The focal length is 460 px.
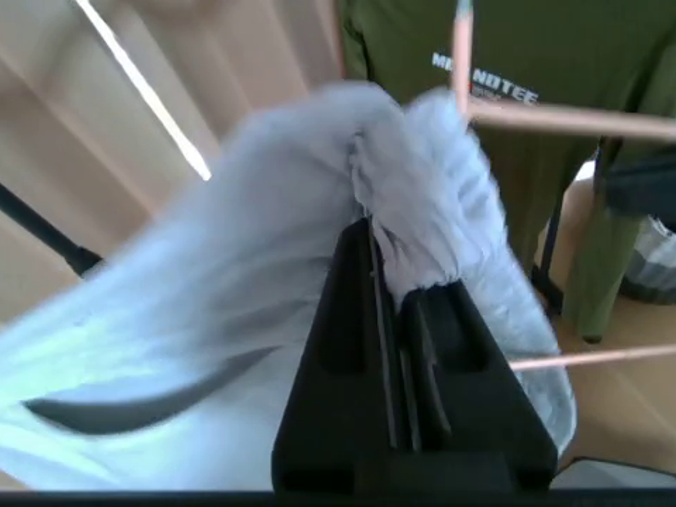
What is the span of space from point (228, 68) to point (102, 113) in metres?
0.181

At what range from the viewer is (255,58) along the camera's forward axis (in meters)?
0.641

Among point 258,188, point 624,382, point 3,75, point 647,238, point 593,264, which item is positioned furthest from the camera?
point 624,382

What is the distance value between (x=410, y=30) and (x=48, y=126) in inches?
18.81

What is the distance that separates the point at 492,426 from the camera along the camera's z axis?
0.244 feet

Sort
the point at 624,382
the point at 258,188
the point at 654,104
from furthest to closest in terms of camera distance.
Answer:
the point at 624,382, the point at 654,104, the point at 258,188

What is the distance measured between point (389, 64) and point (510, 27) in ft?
0.664

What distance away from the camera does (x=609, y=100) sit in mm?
466

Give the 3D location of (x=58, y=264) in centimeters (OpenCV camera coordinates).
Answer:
(-45.9, 1.7, 76.7)

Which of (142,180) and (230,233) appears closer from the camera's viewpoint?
(230,233)

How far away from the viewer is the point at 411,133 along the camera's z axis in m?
0.122

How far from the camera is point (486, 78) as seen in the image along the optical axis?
555mm

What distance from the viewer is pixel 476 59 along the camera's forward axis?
0.542 meters

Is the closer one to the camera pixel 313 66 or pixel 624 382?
pixel 313 66

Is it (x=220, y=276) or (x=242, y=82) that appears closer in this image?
(x=220, y=276)

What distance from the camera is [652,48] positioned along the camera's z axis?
0.402 meters

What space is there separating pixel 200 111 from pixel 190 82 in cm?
3.8

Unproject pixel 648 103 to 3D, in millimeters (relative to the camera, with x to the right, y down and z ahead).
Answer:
(300, -145, 437)

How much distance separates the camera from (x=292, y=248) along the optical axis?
0.475 ft

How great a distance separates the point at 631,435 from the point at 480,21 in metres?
0.916

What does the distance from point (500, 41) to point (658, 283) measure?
0.732 m

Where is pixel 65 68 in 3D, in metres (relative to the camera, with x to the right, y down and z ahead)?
(-0.314, -0.214, 0.538)

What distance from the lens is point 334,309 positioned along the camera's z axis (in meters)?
0.099
